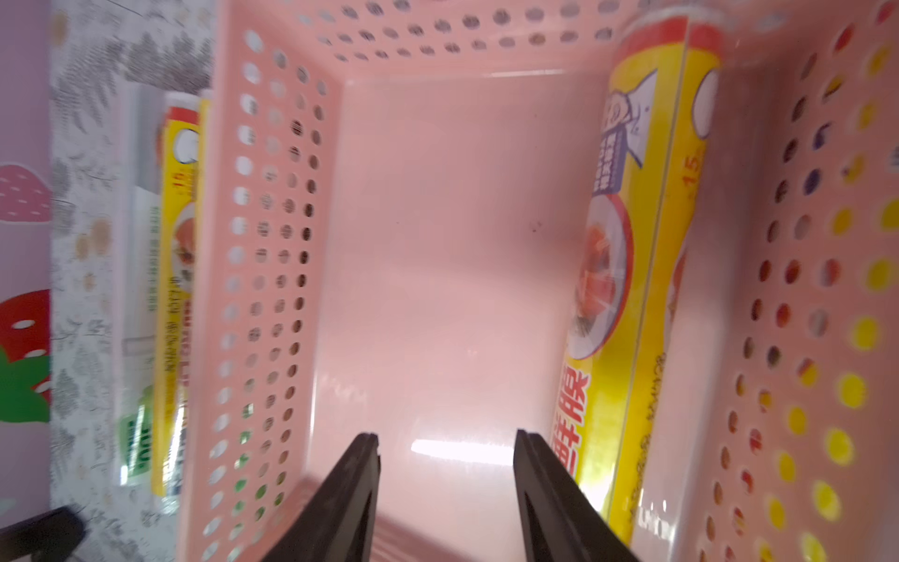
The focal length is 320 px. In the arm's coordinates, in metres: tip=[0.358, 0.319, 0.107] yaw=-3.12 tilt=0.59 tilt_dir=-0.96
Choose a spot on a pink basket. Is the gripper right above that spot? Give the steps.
Pink basket: pixel (394, 203)
Where the gripper would land: (505, 369)
Offset right in the picture ≈ -0.075 m
Offset up in the picture ≈ 0.100 m
Picture right, in the arm's axes = (cos(yaw), sin(yaw)) = (cos(-3.12), sin(-3.12)) = (-1.000, -0.022)
Picture up, in the arm's axes = (-sin(yaw), cos(yaw)) = (0.022, -1.000)
Move = offset right × picture right + offset up × picture up = -0.075 × (-1.000, -0.022) + 0.100 × (0.022, -1.000) = (0.077, -0.098) m
Target = tip + move = (0.358, 0.319) + (0.077, -0.098) = (0.435, 0.221) m
Length of the move = √(0.077² + (-0.098)²) = 0.125 m
Lined up (within 0.02 m)? 0.125 ≥ 0.02, so no
